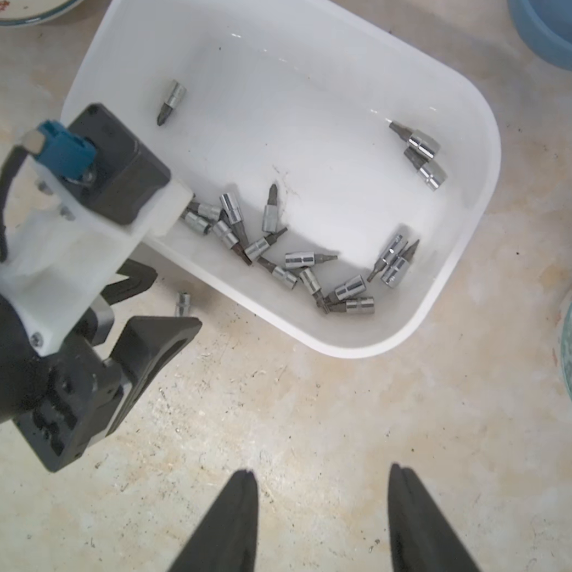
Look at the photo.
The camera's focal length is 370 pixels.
left or right of the jaws: the storage box at (494, 161)

right

How far to go forward till I'm level with the storage box at (494, 161), in cm? Number only.

14

image from the wrist: is it up or down to get on the storage box at (494, 161)

up

